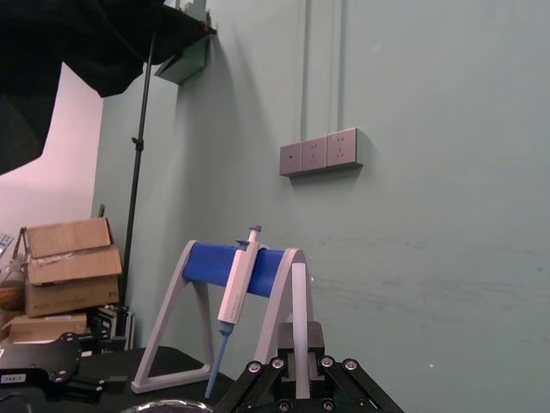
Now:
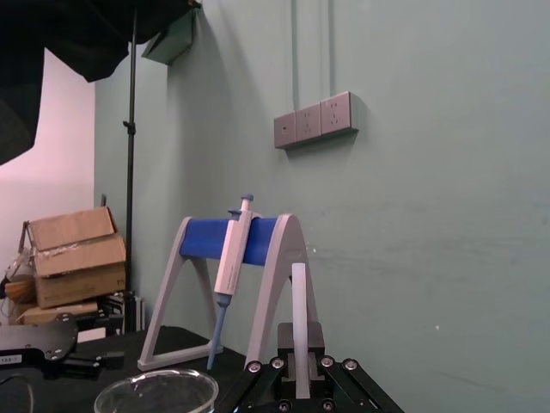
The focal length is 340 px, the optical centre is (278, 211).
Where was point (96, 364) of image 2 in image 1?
[99, 388]
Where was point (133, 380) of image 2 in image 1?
[139, 408]
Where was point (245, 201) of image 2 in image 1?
[253, 232]
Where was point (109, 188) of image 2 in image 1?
[108, 198]
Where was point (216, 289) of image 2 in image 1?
[220, 317]
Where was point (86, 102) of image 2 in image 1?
[93, 113]
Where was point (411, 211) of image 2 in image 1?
[410, 248]
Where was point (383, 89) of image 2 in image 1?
[389, 128]
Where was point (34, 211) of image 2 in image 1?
[31, 216]
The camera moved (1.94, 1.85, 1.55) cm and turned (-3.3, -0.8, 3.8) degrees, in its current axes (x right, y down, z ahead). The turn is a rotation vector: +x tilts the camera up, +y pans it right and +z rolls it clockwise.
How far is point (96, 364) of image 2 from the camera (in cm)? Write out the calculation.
Same point in image 1: (99, 388)
Lens distortion: small
Without the rotation = (99, 388) rotated by (3.3, 0.8, -3.8) degrees = (121, 373)
Shift in x = 121 - 96 = 25 px
Pixels from centre = 121 - 278 = -157 px
Depth = (focal length * move right - pixels from centre * move ahead) / shift = (340 * 1.94 - (-157) * 1.55) / 25 = (659.6 - (-243.35)) / 25 = 902.95 / 25 = 36.1 cm
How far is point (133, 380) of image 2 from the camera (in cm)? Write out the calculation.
Same point in image 1: (139, 408)
Lens distortion: small
Without the rotation = (139, 408) rotated by (3.3, 0.8, -3.8) degrees = (161, 390)
Shift in x = 161 - 133 = 28 px
Pixels from centre = 161 - 278 = -117 px
Depth = (focal length * move right - pixels from centre * move ahead) / shift = (340 * 1.94 - (-117) * 1.55) / 28 = (659.6 - (-181.35)) / 28 = 840.95 / 28 = 30.0 cm
